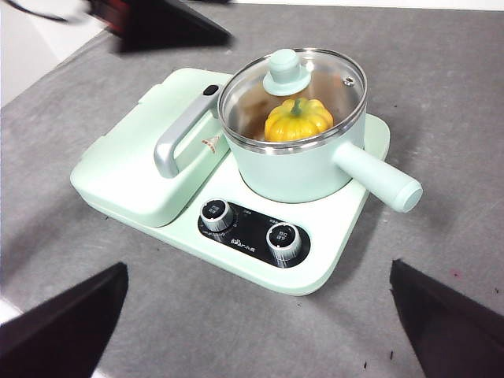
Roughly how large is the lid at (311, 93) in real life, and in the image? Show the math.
Physical span: about 15.3 cm
Edge pixels: (222, 123), (364, 76)
Apparent span = sqrt((364 - 222)^2 + (123 - 76)^2) = 150 px
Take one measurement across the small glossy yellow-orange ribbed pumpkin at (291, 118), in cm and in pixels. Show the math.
Physical span: about 7.4 cm
Edge pixels: (266, 122), (330, 114)
Apparent span = sqrt((330 - 266)^2 + (122 - 114)^2) = 64 px
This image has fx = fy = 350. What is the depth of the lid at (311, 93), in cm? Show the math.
Depth = focal length * physical span / apparent span = 350 * 15.3 / 150 = 35.7 cm
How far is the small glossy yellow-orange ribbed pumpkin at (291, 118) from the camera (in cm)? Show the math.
Depth = focal length * physical span / apparent span = 350 * 7.4 / 64 = 40.5 cm
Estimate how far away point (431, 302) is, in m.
0.095
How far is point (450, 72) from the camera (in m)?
0.557
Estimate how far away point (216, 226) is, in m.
0.385
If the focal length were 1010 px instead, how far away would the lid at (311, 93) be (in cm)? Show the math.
Depth = focal length * physical span / apparent span = 1010 * 15.3 / 150 = 103.0 cm
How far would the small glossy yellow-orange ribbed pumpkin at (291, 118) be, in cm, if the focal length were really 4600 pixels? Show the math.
Depth = focal length * physical span / apparent span = 4600 * 7.4 / 64 = 531.9 cm
